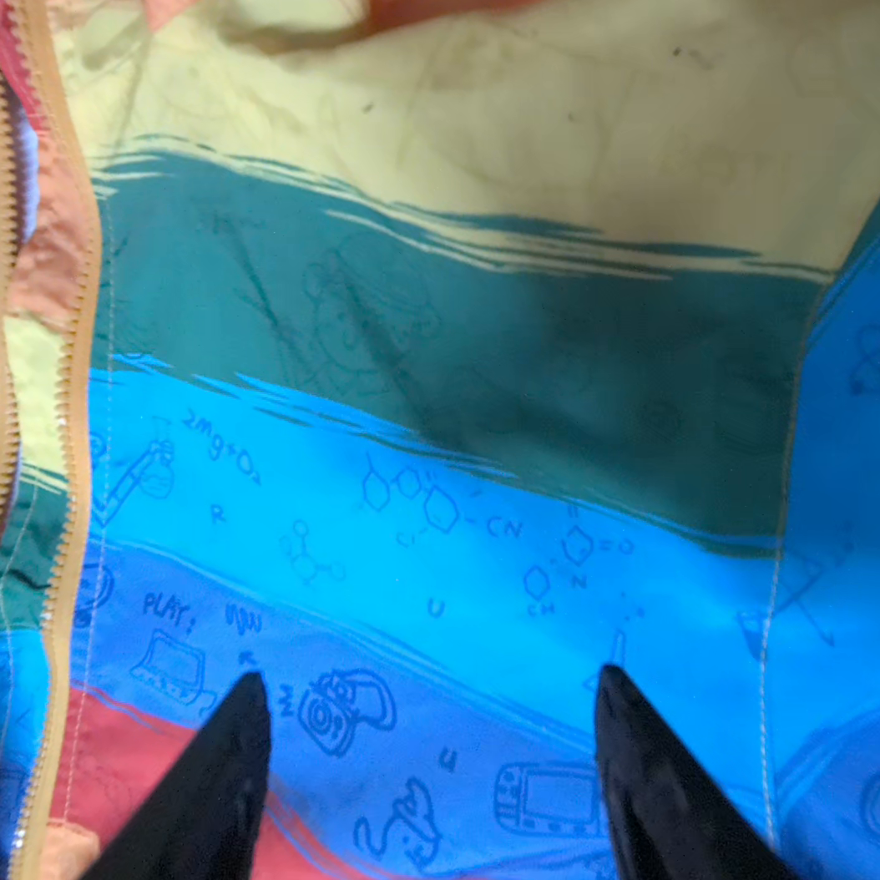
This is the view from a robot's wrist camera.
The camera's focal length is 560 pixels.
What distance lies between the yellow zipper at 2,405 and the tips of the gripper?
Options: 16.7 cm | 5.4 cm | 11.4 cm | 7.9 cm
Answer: 16.7 cm
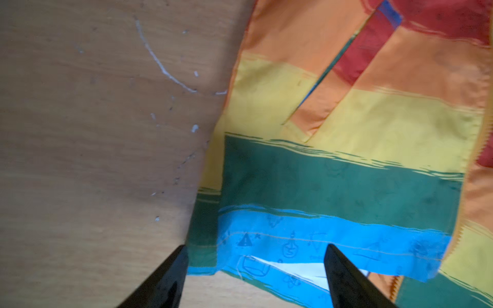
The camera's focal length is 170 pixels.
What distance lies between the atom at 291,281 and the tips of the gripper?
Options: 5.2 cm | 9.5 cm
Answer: 9.5 cm
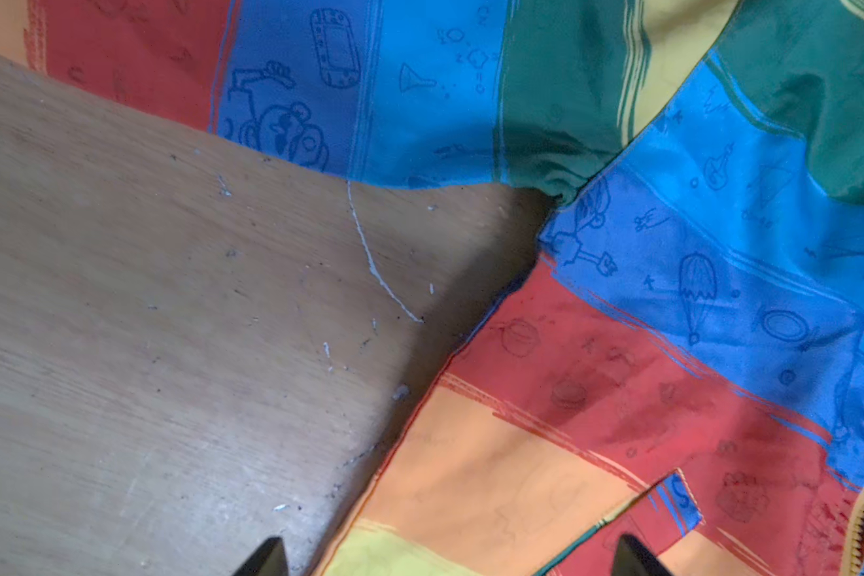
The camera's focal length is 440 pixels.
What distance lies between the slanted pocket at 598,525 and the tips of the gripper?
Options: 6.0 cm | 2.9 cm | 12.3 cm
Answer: 12.3 cm
